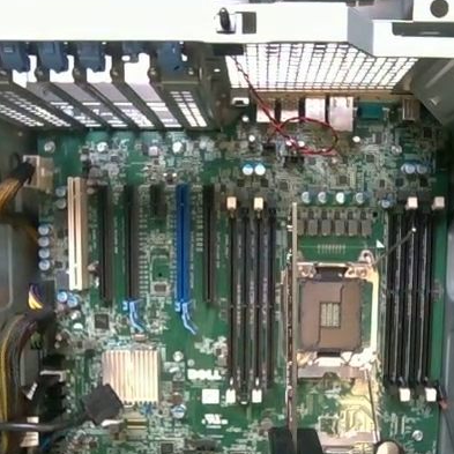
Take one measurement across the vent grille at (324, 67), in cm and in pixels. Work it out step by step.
Physical size ~ 11.1 cm
Opposite edges: (228, 67), (410, 67)
Size in pixels = 410 - 228 = 182 px
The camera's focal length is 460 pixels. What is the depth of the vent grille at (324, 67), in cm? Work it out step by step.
Distance from the camera = focal length * physical size / size in pixels = 460 * 11.1 / 182 = 28.1 cm
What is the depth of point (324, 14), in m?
0.201
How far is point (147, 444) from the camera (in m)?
0.374
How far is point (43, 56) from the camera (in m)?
0.231
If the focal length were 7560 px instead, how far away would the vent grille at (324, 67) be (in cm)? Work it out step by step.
Distance from the camera = focal length * physical size / size in pixels = 7560 * 11.1 / 182 = 461.1 cm
